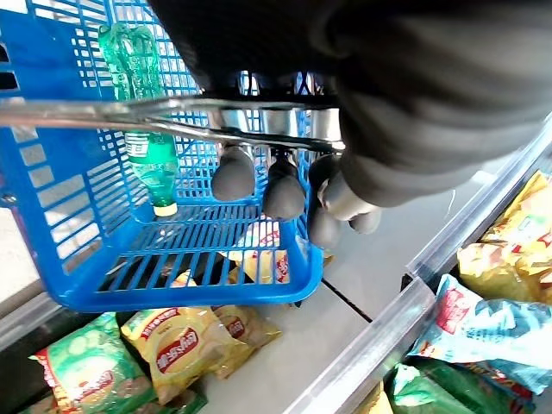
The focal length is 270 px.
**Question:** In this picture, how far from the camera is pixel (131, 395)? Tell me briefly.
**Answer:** Looking through the camera, pixel (131, 395) is about 53.2 centimeters away.

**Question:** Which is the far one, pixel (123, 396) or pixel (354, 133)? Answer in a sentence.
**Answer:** Between pixel (123, 396) and pixel (354, 133), the more distant from the lens is pixel (123, 396).

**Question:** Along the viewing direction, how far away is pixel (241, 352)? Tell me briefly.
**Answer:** The photo places pixel (241, 352) at a depth of 60.1 centimeters.

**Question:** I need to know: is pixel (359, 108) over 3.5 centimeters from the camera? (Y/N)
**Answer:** Y

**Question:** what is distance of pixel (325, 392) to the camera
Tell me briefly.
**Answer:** Pixel (325, 392) appears at a camera distance of 33.9 centimeters.

